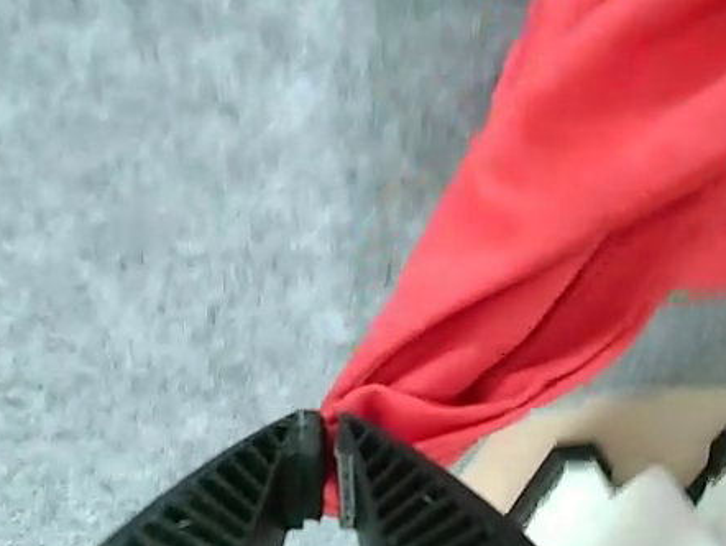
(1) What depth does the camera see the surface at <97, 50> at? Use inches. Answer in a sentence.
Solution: The surface at <97, 50> is at a depth of 6.7 inches.
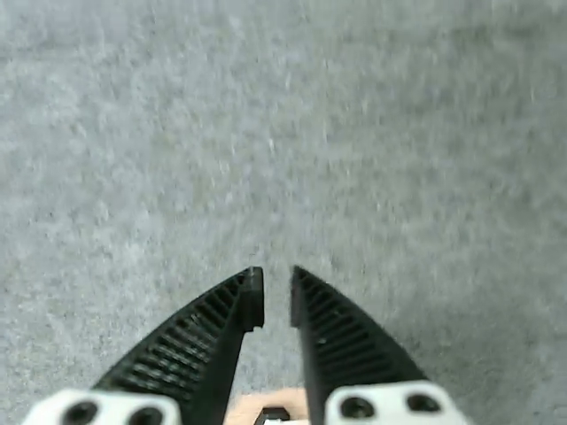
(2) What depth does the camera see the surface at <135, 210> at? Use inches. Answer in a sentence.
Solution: The surface at <135, 210> is at a depth of 9.2 inches.
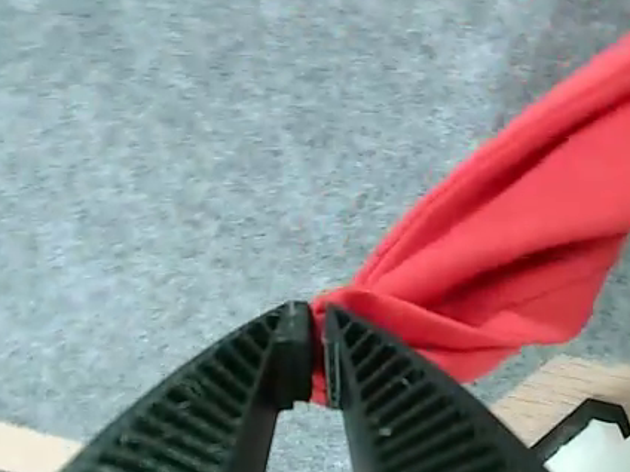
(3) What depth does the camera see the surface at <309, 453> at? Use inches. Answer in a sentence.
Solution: The surface at <309, 453> is at a depth of 10.8 inches.
